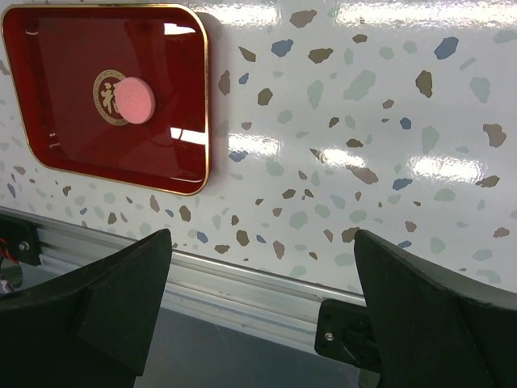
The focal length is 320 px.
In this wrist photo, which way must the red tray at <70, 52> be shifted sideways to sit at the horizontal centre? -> Right.
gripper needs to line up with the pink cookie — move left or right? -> Left.
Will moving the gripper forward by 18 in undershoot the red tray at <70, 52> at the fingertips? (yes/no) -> No.
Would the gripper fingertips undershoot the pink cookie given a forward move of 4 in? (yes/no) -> Yes.
